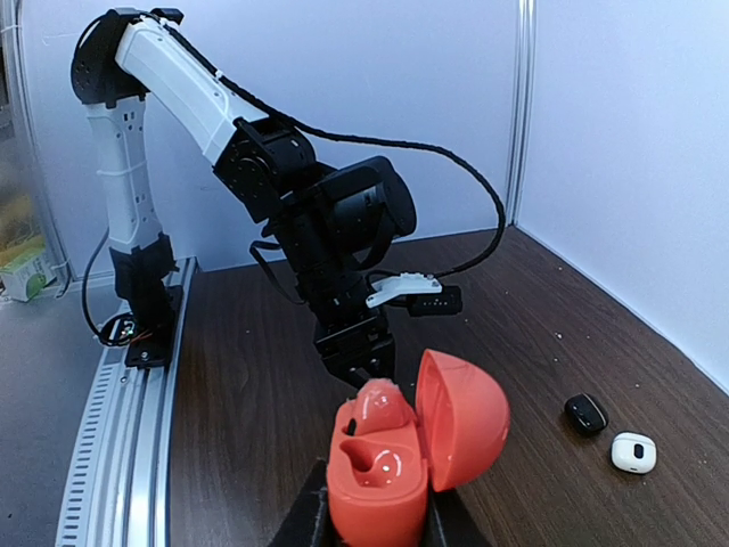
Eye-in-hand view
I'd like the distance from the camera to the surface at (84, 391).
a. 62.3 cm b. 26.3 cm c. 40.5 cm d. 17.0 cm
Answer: c. 40.5 cm
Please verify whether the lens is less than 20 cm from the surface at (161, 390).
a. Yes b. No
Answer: b. No
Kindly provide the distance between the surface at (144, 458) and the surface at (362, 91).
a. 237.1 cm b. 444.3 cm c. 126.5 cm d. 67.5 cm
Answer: d. 67.5 cm
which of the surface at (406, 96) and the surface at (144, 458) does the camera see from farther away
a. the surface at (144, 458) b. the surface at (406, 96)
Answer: b. the surface at (406, 96)
